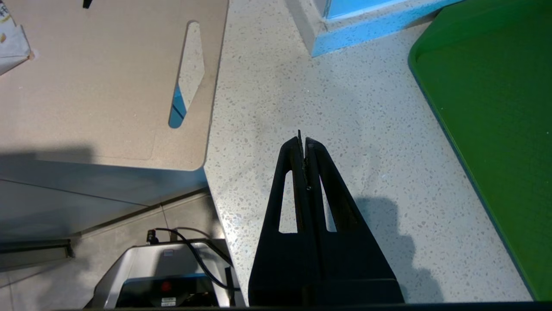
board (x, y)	99,86
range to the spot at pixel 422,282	29.5 centimeters.
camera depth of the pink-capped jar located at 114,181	Not visible.
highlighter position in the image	No highlighter in view.
